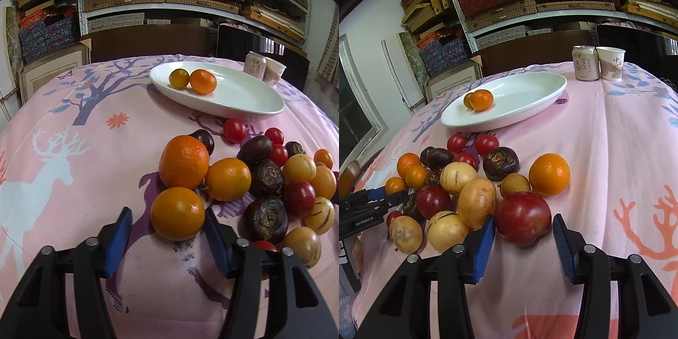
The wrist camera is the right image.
Measured in 3D, the distance from the red apple at (x=522, y=218) to the larger orange at (x=548, y=173) is 4.6 cm.
Measured in 3D, the distance from the drink can at (x=584, y=62) to the paper cup at (x=610, y=63) is 6.3 cm.
Measured in 3D, the distance from pixel (x=490, y=98) to pixel (x=620, y=121) is 23.0 cm.
Measured in 3D, the distance from pixel (x=490, y=159) to pixel (x=634, y=88) is 32.4 cm.
Measured in 3D, the distance from pixel (x=632, y=161) to pixel (x=570, y=256) is 12.6 cm.
From the lens, the drink can at (x=584, y=62) is about 28.3 cm away.
